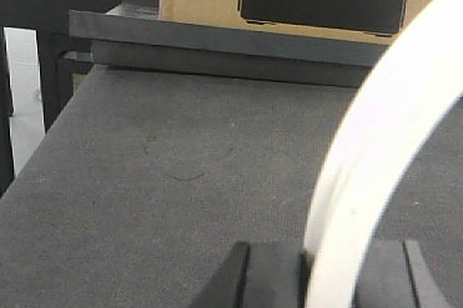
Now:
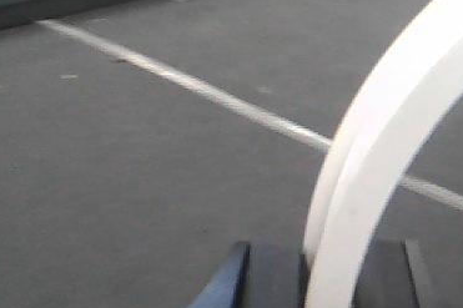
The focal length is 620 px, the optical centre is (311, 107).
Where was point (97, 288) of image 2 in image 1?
[420, 244]
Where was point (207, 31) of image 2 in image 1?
out of view
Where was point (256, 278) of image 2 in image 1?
on the gripper
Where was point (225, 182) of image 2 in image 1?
out of view
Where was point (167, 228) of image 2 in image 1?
out of view
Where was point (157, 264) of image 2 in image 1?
out of view
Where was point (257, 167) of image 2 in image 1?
out of view
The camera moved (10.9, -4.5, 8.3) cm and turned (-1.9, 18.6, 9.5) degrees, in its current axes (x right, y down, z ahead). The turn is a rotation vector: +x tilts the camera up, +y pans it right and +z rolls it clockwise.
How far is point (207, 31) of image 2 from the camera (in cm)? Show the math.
Match in image 1: out of view, so can't triangulate
Depth ≈ 116.9 cm
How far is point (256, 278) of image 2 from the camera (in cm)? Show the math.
Match in image 1: it moves with the camera, so can't triangulate
Depth ≈ 10.5 cm
